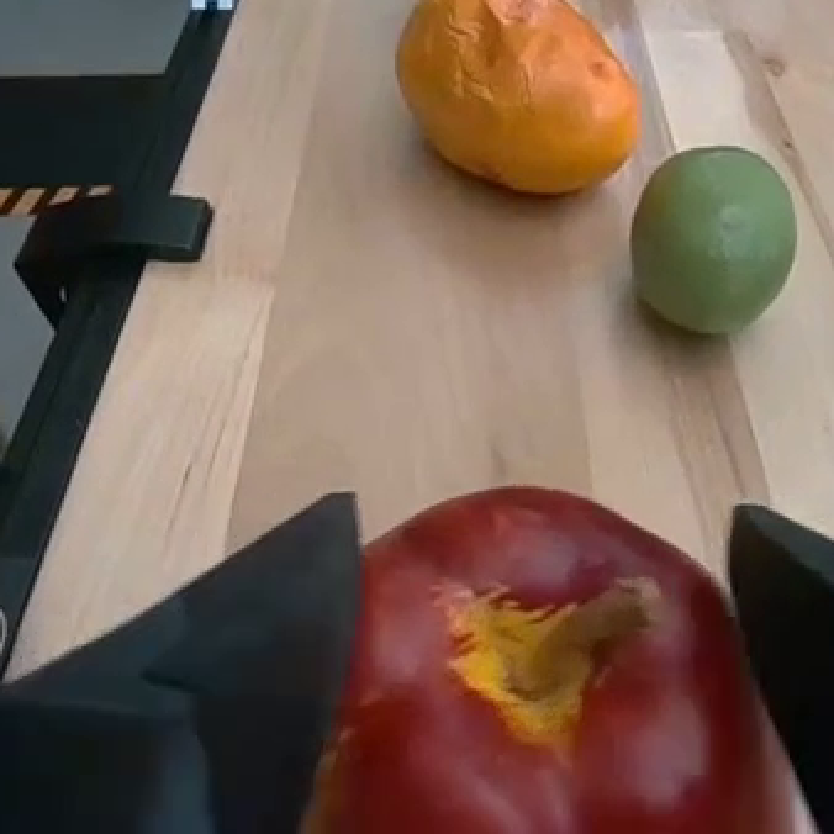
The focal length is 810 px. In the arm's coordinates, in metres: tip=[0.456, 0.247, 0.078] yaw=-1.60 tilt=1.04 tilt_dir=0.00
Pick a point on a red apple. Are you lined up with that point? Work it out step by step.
Red apple: pixel (553, 714)
Where the gripper would land if it went straight down: (557, 531)
Offset right in the image: about -0.001 m
Offset up in the image: about -0.024 m
Image right, in the arm's axes = (cos(yaw), sin(yaw)) = (cos(-1.60), sin(-1.60)) = (-0.029, -1.000)
Image up, in the arm's axes = (-sin(yaw), cos(yaw)) = (1.000, -0.029)
Move = offset right * image right + offset up * image up = -0.001 * (-0.029, -1.000) + (-0.024) * (1.000, -0.029) = (-0.024, 0.002) m
Target = tip + move = (0.456, 0.247) + (-0.024, 0.002) = (0.432, 0.249) m
Length of the move = sqrt((-0.024)^2 + 0.002^2) = 0.024 m
Lined up (within 0.02 m)? 0.024 >= 0.02, so no
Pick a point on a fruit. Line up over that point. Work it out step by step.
Fruit: pixel (519, 92)
Where the gripper would land if it went straight down: (557, 531)
Offset right in the image: about 0.000 m
Offset up in the image: about 0.173 m
Image right, in the arm's axes = (cos(yaw), sin(yaw)) = (cos(-1.60), sin(-1.60)) = (-0.029, -1.000)
Image up, in the arm's axes = (-sin(yaw), cos(yaw)) = (1.000, -0.029)
Move = offset right * image right + offset up * image up = 0.000 * (-0.029, -1.000) + 0.173 * (1.000, -0.029) = (0.173, -0.005) m
Target = tip + move = (0.456, 0.247) + (0.173, -0.005) = (0.629, 0.242) m
Length of the move = sqrt(0.173^2 + (-0.005)^2) = 0.173 m
Already lined up (within 0.02 m)? 0.173 >= 0.02, so no
